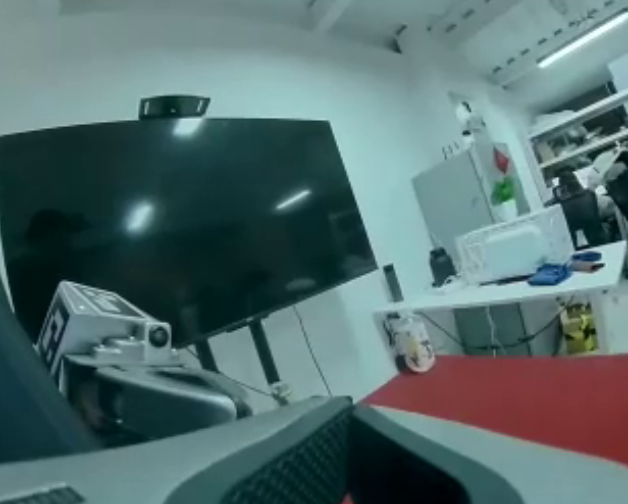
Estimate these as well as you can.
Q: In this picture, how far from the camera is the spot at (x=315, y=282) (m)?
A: 1.14
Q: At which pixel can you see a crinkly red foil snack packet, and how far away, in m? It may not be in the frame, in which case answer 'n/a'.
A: n/a
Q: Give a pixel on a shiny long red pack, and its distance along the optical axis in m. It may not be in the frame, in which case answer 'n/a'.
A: n/a
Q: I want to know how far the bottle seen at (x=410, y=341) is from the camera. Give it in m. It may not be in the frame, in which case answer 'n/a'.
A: 0.78
